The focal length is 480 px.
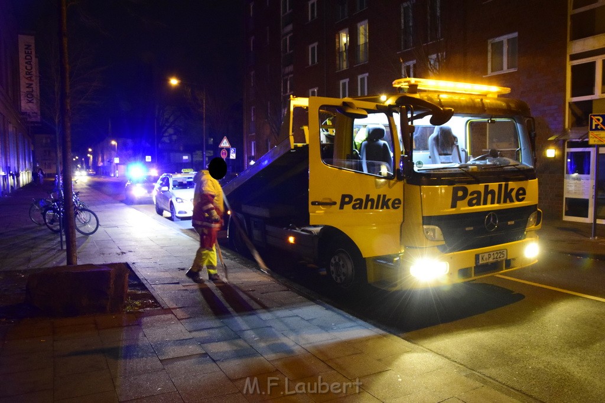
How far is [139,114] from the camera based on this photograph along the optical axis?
67500 millimetres

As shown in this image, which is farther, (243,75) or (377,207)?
(243,75)

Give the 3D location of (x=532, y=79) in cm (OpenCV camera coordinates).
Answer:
(790, -419, 1650)

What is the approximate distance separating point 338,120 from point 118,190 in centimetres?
3115

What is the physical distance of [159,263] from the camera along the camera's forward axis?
886cm

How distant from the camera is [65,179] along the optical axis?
7074mm

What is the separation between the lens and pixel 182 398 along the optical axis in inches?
147

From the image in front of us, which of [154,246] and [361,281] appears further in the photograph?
[154,246]

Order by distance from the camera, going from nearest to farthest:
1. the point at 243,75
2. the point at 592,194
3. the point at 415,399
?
the point at 415,399
the point at 592,194
the point at 243,75

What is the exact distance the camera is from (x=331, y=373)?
4.25 metres

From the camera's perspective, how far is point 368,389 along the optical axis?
3947 millimetres

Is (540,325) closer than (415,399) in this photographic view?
No

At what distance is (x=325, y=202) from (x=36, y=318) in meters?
3.68

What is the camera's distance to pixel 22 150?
40031mm

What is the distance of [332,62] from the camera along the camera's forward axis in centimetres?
2980

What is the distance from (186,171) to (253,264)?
9423mm

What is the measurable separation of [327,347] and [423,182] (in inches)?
87.9

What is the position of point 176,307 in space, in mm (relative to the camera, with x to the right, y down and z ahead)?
(-1610, 1364, 6145)

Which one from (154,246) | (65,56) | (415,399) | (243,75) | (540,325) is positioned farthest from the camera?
(243,75)

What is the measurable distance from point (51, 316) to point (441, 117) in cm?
512

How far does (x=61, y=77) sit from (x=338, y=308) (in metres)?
5.22

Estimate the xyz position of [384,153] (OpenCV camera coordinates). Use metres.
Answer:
(1.04, -0.61, 6.11)

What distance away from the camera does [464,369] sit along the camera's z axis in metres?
4.36
